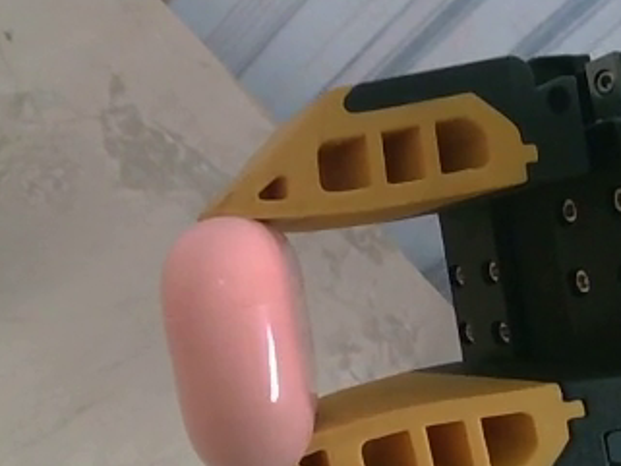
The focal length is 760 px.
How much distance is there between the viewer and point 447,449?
6.05 inches

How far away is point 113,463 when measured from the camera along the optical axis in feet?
1.193

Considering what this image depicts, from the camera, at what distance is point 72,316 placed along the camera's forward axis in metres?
0.401

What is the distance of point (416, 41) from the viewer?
0.719 metres

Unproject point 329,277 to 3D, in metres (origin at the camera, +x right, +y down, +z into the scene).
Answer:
(0.015, 0.036, 0.610)

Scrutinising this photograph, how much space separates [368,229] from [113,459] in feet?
1.285

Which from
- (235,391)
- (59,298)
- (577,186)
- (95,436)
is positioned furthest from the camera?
(59,298)

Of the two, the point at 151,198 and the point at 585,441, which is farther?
the point at 151,198

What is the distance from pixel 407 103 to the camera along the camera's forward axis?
15.2 cm

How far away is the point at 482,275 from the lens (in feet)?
0.665

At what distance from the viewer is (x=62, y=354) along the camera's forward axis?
382 mm

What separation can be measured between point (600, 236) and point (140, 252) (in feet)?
1.140

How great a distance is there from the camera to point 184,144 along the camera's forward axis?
1.906ft

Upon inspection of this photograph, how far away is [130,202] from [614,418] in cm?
39.0

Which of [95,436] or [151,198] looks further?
[151,198]

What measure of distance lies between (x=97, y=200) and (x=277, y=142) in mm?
346

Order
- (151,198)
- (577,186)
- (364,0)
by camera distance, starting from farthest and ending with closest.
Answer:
(364,0) > (151,198) > (577,186)

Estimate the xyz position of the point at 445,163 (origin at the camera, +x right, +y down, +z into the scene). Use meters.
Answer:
(0.028, -0.014, 0.161)

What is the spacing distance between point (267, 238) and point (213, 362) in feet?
0.076

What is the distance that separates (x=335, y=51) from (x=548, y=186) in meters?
0.587

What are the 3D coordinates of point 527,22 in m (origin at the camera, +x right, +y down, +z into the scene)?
(0.190, -0.186, 0.687)

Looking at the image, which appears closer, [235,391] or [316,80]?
[235,391]

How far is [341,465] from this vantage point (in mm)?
147
